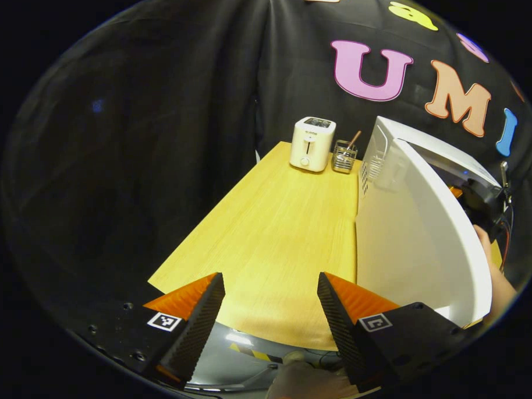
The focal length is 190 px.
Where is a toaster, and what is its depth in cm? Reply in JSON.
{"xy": [312, 143], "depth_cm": 53.8}
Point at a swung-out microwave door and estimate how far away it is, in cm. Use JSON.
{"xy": [418, 240], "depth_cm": 15.2}
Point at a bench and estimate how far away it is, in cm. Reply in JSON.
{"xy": [273, 240], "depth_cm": 36.7}
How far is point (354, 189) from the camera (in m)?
0.560
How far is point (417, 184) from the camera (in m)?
0.184
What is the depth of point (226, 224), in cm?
38.4
